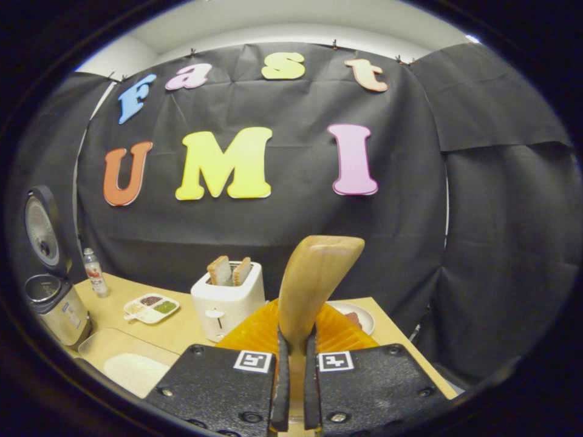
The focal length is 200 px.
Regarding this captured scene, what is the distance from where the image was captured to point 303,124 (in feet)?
2.20

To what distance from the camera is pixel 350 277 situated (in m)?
0.68

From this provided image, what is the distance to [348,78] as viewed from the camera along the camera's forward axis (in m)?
0.68

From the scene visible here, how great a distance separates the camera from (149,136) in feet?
2.00

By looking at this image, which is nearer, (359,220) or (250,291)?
(250,291)

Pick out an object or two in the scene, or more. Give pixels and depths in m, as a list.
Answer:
- wooden spoon (312,285): 0.081 m

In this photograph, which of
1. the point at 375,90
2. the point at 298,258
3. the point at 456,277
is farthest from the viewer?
the point at 375,90

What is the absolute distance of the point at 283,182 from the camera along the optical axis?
2.169ft

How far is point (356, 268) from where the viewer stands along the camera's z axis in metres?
0.68

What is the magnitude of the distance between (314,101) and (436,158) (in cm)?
60.3

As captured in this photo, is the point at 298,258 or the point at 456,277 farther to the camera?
the point at 456,277

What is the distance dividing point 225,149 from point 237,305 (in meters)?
0.60

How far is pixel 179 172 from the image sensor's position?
0.63 meters

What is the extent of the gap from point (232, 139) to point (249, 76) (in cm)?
39.2

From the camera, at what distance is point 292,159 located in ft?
2.19

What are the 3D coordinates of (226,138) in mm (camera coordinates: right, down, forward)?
(-242, -340, 650)

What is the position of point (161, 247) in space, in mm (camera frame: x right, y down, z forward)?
(-495, 122, 622)

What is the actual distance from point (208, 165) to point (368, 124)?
0.64 metres
